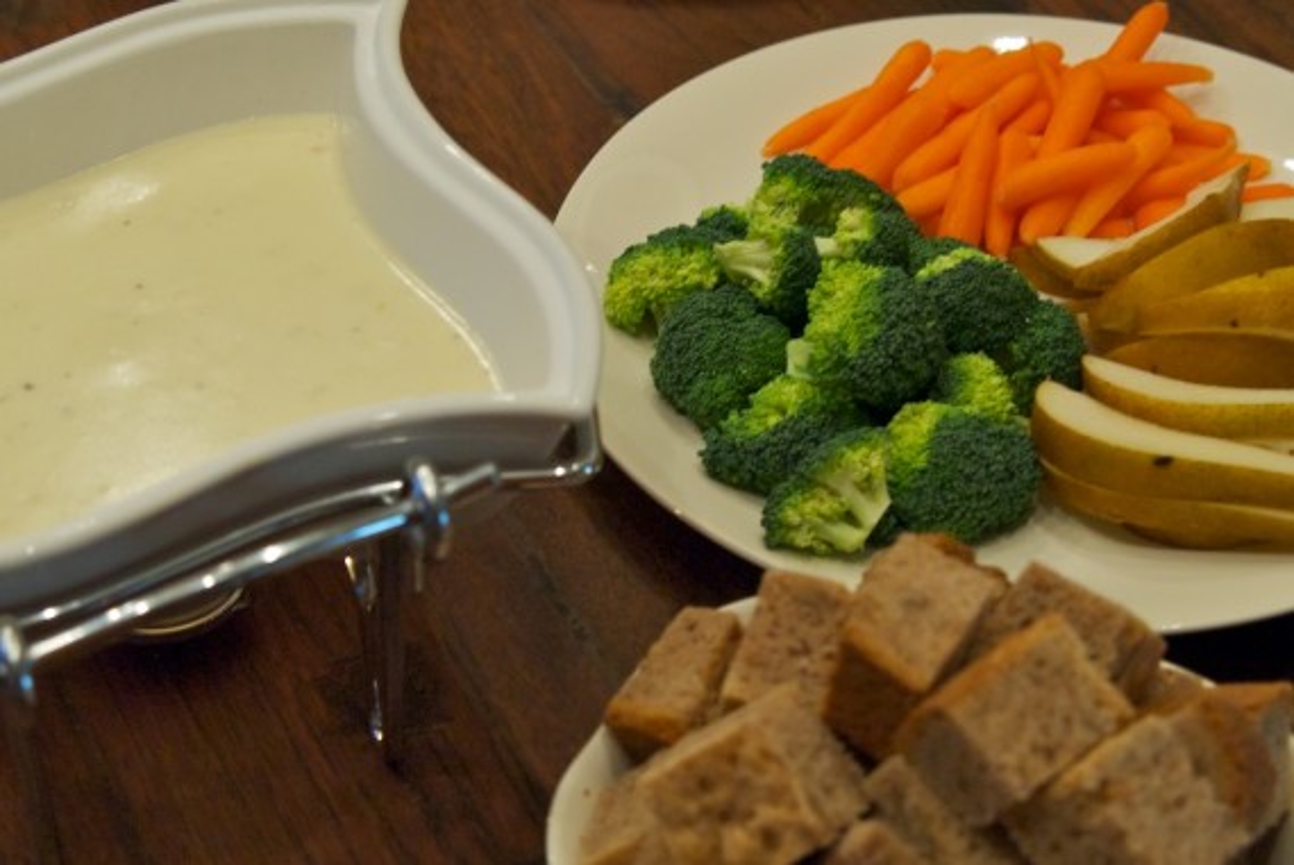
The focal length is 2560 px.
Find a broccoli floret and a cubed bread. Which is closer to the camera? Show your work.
Broccoli floret: pixel (775, 432), depth ≈ 60.7 cm
Cubed bread: pixel (1011, 720), depth ≈ 47.2 cm
Depths: 47.2 < 60.7
Closer: cubed bread
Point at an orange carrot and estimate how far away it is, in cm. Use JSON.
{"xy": [1063, 173], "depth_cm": 68.7}
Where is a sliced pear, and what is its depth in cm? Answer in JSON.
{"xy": [1145, 241], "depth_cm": 64.5}
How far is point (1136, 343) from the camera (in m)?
0.620
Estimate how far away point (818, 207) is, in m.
0.665
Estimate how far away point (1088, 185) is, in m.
0.693
